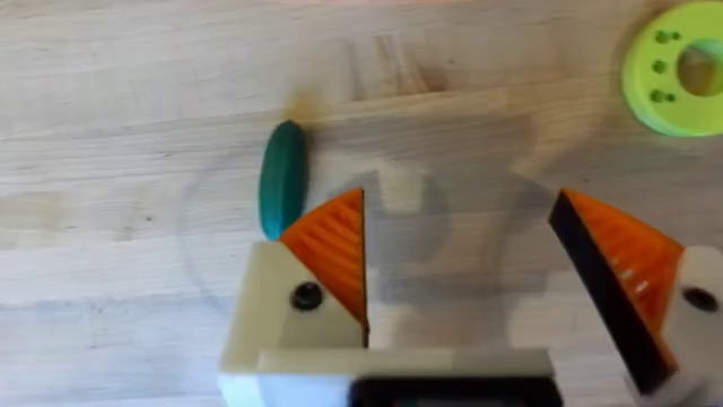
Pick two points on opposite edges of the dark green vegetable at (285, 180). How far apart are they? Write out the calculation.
Real size ~ 3.6 cm
Endpoints: (259, 177), (307, 183)
Size in the image = sqrt((307 - 259)**2 + (183 - 177)**2) = 48 px
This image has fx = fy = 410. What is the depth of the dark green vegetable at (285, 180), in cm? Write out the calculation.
Distance = focal length * real size / size in the image = 410 * 3.6 / 48 = 30.8 cm
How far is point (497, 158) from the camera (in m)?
0.32
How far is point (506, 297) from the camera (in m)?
0.32
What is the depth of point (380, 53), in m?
0.33
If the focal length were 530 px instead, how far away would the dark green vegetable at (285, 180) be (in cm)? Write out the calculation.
Distance = focal length * real size / size in the image = 530 * 3.6 / 48 = 39.8 cm
